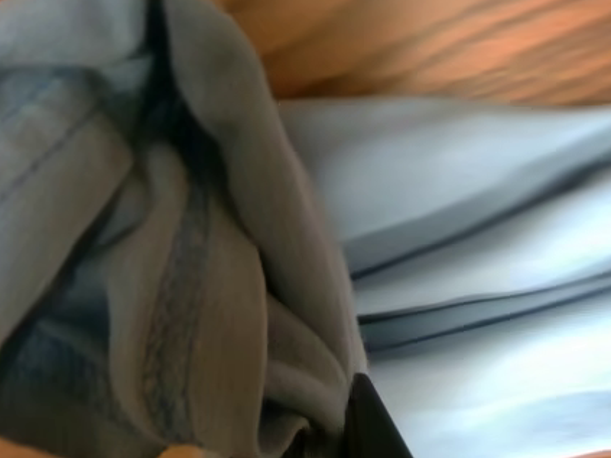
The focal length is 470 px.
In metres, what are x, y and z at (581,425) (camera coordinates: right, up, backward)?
(0.098, -0.070, -0.161)

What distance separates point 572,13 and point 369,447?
0.464 ft

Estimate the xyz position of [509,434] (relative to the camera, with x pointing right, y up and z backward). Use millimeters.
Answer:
(75, -76, -168)

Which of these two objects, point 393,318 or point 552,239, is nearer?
point 552,239

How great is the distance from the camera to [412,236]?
0.155 m

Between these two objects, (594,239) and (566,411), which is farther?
(566,411)

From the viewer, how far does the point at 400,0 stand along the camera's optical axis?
0.144 metres

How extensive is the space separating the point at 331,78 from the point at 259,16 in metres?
0.030

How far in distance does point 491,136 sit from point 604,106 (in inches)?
1.56

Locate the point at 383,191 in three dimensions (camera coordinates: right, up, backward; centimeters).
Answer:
(2.6, 1.2, -15.3)

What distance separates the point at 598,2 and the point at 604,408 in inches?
5.24

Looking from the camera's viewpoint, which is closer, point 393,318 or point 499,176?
point 499,176

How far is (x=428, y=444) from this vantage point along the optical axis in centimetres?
17.9

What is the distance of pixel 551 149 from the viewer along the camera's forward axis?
0.142 m

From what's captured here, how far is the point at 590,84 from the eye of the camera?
0.144m

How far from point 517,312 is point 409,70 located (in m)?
0.088

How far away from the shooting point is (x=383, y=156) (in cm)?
15.1

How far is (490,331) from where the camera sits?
0.157 metres

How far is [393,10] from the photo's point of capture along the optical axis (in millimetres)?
145

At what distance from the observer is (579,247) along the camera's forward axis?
0.458 ft

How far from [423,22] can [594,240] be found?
0.280ft
